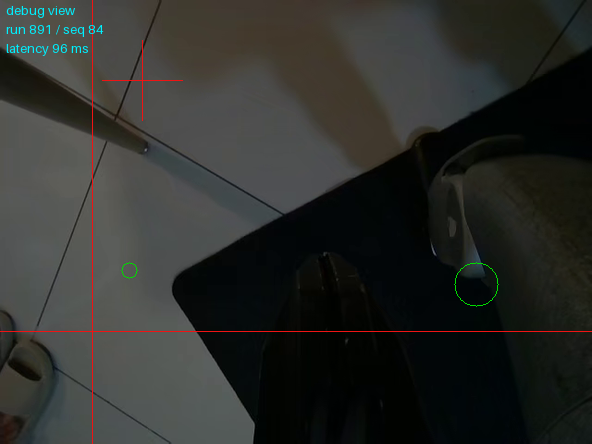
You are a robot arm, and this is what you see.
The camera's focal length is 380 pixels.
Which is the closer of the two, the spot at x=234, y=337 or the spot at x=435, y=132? spot at x=435, y=132
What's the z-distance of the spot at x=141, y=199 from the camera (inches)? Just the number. 26.0
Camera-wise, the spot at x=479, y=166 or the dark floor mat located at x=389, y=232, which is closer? spot at x=479, y=166
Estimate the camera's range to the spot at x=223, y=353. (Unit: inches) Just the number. 26.9
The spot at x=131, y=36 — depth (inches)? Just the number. 23.9
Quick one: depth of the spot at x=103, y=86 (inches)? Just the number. 24.8
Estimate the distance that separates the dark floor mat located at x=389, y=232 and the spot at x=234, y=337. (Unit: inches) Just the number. 13.0
